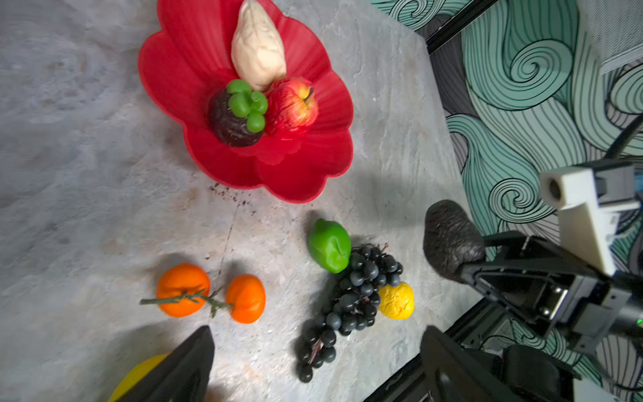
The red fruit bowl seen at 174,69 is offset from the dark avocado seen at 450,240, in the camera's directions, by 10.6 in to the left, 6.2 in up and 0.4 in forward.
To reach the tiny oranges, the dark avocado would have to move horizontally in the image, toward the left.
In this shot, the vertical image direction of the red fruit bowl seen at 174,69 with respect to the tiny oranges is up.
